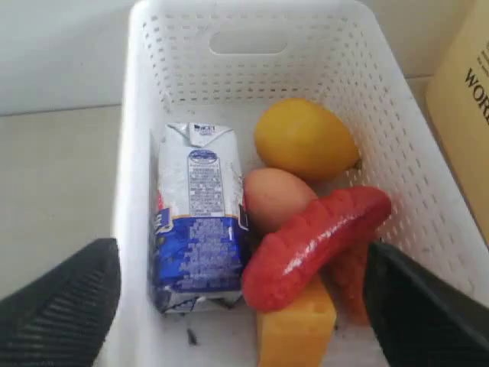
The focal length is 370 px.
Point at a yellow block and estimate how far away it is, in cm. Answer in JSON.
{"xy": [296, 329], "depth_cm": 16.8}
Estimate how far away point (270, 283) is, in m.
0.159
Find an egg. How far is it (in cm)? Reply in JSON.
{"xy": [275, 197], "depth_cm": 21.4}
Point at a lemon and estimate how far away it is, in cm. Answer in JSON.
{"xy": [303, 138], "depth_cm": 22.6}
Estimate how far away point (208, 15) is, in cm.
23.6
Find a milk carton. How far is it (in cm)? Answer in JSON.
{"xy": [199, 213], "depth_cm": 18.9}
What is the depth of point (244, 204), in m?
0.209
